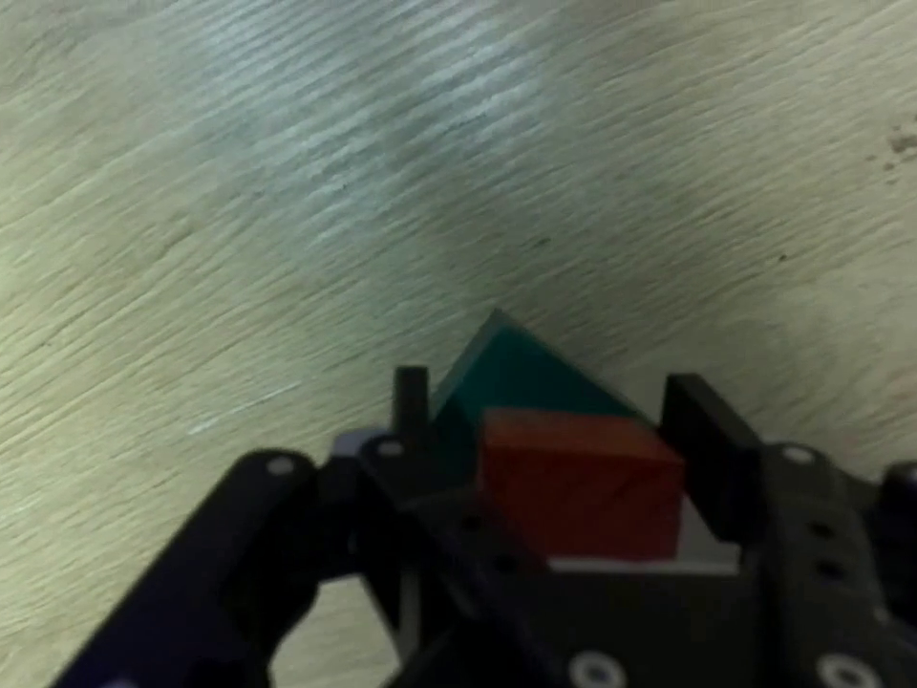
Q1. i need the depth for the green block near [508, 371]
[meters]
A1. 0.174 meters

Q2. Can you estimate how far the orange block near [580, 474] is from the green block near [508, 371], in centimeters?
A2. 3.6 centimeters

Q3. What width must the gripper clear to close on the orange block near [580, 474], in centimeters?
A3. 4.3 centimeters

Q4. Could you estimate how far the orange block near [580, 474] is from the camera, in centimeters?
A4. 14.7 centimeters

